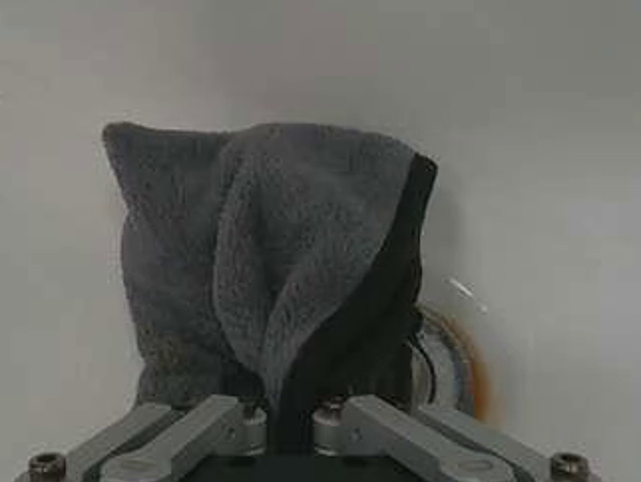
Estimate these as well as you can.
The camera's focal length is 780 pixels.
The z-distance from the camera to the drain @ (448, 353) is 9.8 inches.
The distance from the camera to the spot at pixel (10, 30) is 9.6 inches.
From where the picture was taken, the spot at pixel (450, 309) is about 10.0 inches away.
Seen from the camera, the spot at pixel (84, 319) lies at a depth of 9.9 inches.
